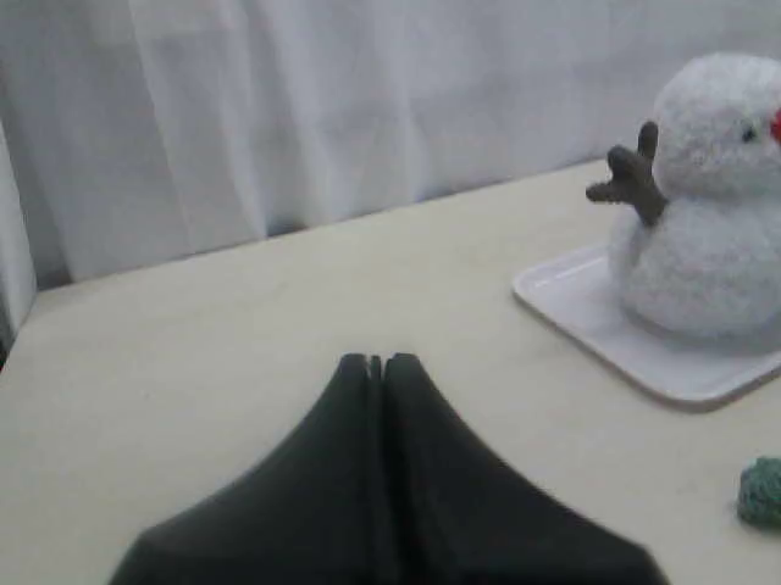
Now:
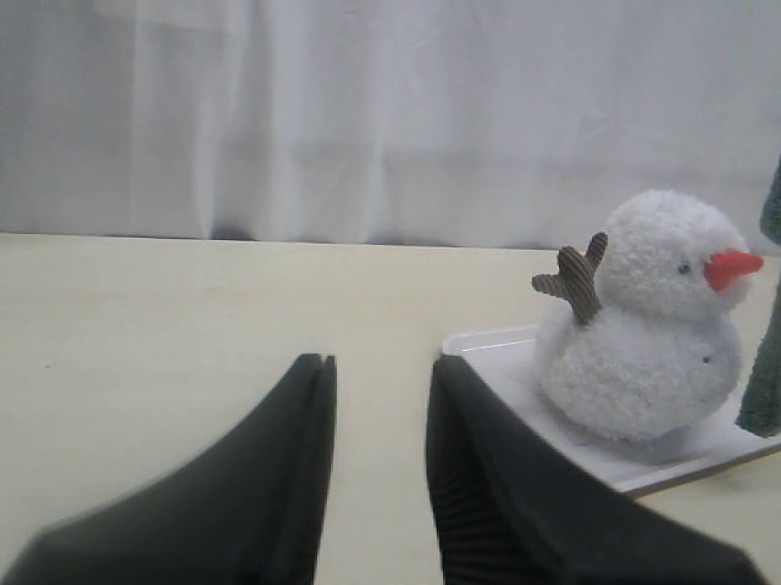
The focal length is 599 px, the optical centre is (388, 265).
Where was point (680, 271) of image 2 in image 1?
[744, 139]
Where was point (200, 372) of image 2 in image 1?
[281, 363]
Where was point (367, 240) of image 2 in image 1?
[416, 199]
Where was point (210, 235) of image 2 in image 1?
[265, 235]
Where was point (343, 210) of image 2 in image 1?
[385, 175]
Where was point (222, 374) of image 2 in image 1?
[302, 361]
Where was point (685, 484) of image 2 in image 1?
out of view
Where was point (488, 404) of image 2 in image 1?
on the gripper
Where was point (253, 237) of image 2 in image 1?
[306, 225]
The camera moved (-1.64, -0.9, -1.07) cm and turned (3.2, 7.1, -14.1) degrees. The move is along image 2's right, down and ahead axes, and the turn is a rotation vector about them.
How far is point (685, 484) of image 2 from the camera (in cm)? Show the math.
Same point in image 1: out of view, so can't triangulate
Estimated depth ≈ 43.1 cm
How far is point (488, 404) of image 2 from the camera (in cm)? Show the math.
Same point in image 1: it moves with the camera, so can't triangulate
Estimated depth ≈ 9.6 cm
